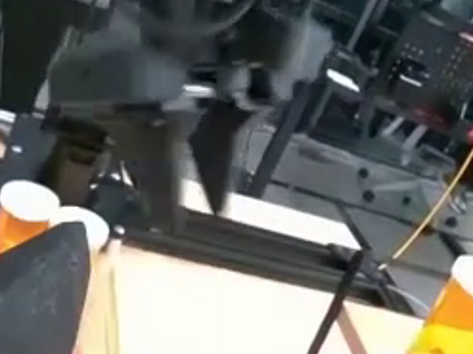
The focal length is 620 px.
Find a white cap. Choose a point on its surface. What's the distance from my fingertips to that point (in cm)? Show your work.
Where the fingertips would meet: at (318, 242), depth ≈ 10.9 cm
White cap: at (27, 198), depth ≈ 48.6 cm
Ahead = object depth - fingertip depth = 48.6 - 10.9 = 37.7 cm
Right of the fingertips ≈ -19.1 cm
Down from the fingertips ≈ 2.9 cm
Distance = √(ahead² + right² + down²) = √(37.7² + (-19.1)² + 2.9²) = 42.4 cm
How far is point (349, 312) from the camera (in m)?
0.372
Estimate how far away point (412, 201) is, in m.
3.715
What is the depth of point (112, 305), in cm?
50.9
